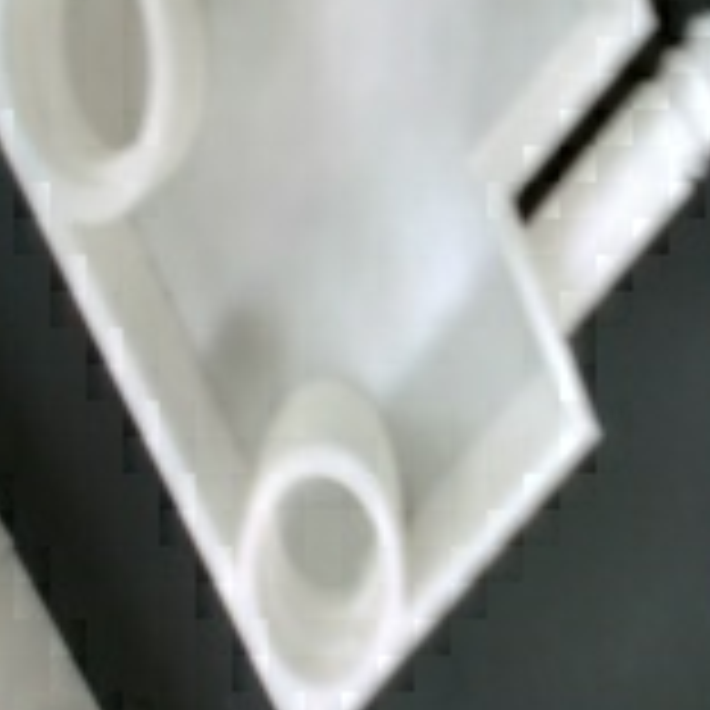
[request] the depth at point (147,311) in centimetres? Number only.
[reply] 14.5
[request] What distance separates point (402,84) from point (548,75) in centimetres? Number only.
[reply] 3.0
[request] dist point (229,111) to point (548,634) in centimetres? Number only.
[reply] 9.9
[request] Find the real distance, not the image one, between point (147,311) and point (684,593). Report lengths in centimetres. Number only.
[reply] 12.6
[request] From where this photo was taken, how far away is point (402,84) in centimetres? Number only.
[reply] 15.0
[request] How far back from the lens is point (229,111) in centimetres? Number only.
[reply] 15.2
[request] Report the depth value at point (425,38). Report lengths in centimetres. Number only.
[reply] 14.8
[request] What's the depth to point (548,75) in centimetres? Number only.
[reply] 14.6
